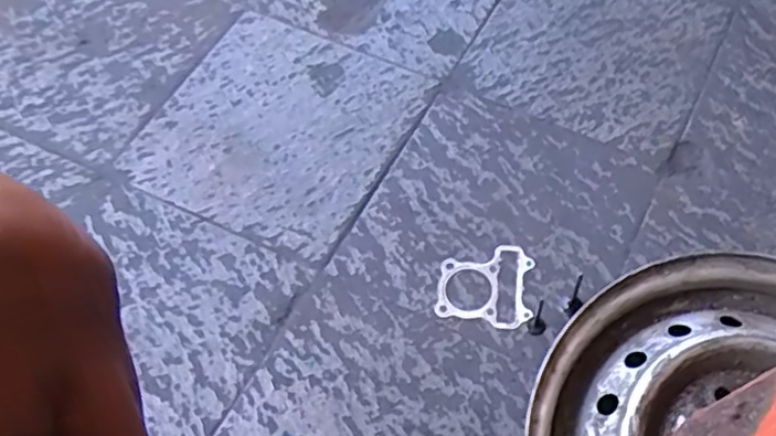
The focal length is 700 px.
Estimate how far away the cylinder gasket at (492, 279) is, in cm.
76.2
